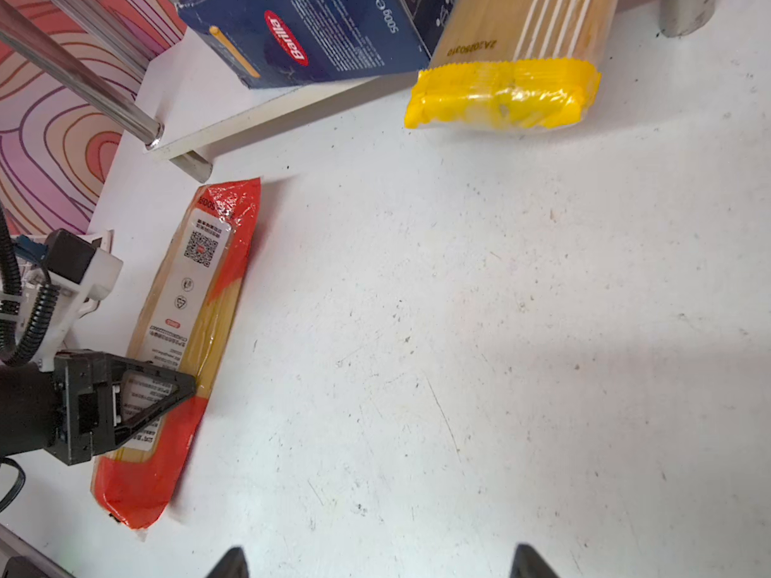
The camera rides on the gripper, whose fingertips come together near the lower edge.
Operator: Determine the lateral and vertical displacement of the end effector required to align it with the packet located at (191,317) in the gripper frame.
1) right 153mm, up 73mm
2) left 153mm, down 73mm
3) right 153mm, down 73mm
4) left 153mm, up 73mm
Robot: 2)
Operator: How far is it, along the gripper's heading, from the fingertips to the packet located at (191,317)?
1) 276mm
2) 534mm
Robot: 1)
